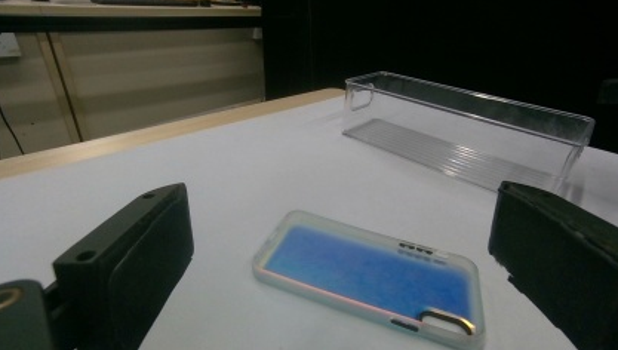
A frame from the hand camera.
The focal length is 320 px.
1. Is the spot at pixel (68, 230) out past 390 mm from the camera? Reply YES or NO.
NO
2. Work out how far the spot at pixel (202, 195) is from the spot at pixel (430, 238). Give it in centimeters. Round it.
20
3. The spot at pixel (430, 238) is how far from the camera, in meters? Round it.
0.26
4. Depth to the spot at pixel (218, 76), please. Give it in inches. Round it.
65
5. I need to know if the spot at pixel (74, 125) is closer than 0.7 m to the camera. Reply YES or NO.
NO
